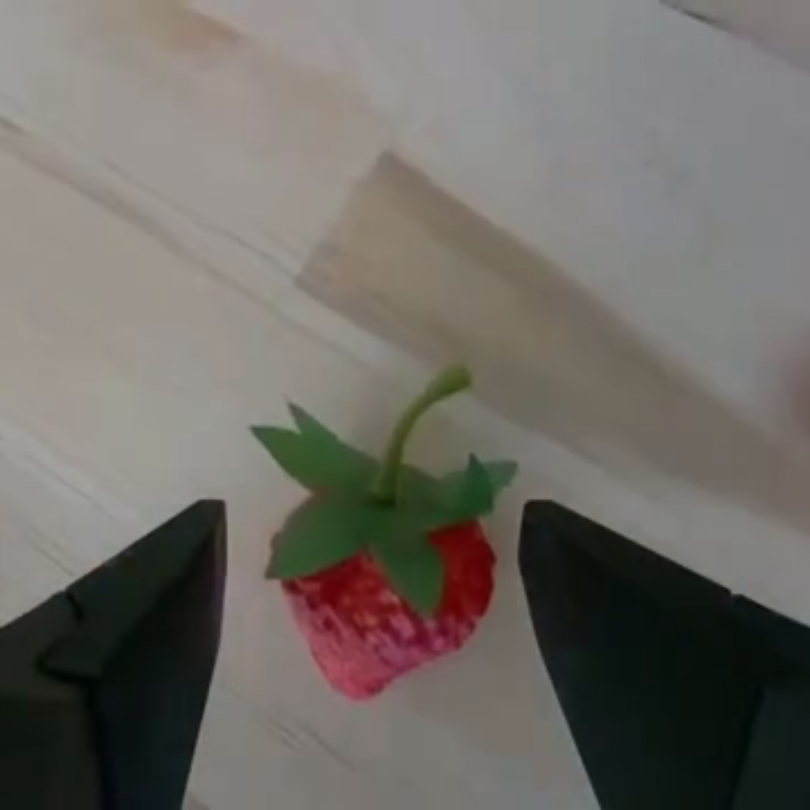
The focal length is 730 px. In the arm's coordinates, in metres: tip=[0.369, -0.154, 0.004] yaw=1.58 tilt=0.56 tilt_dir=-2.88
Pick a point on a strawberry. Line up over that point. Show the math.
Strawberry: at (385, 559)
Where the gripper would land: (390, 538)
Offset right in the picture: about -0.001 m
Offset up in the picture: about -0.003 m
Picture right, in the arm's axes = (cos(yaw), sin(yaw)) = (cos(1.58), sin(1.58)) = (-0.009, 1.000)
Picture up, in the arm's axes = (-sin(yaw), cos(yaw)) = (-1.000, -0.009)
Move = offset right * picture right + offset up * picture up = -0.001 * (-0.009, 1.000) + (-0.003) * (-1.000, -0.009) = (0.003, -0.001) m
Target = tip + move = (0.369, -0.154) + (0.003, -0.001) = (0.372, -0.155) m
Length of the move = sqrt(0.003^2 + (-0.001)^2) = 0.003 m
Lined up before the move (within 0.02 m)? 0.003 < 0.02, so yes
